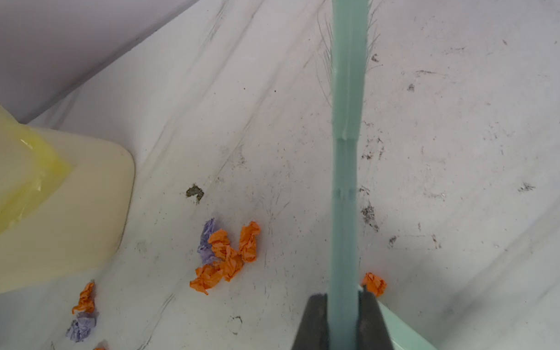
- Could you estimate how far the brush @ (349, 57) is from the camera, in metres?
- 0.085 metres
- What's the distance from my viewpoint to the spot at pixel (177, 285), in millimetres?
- 480 millimetres
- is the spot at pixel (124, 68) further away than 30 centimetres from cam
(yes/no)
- yes
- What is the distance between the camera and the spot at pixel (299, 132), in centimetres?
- 38.9 centimetres
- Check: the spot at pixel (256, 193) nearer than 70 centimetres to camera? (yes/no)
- yes
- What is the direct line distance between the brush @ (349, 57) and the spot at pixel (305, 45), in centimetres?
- 33.1 centimetres
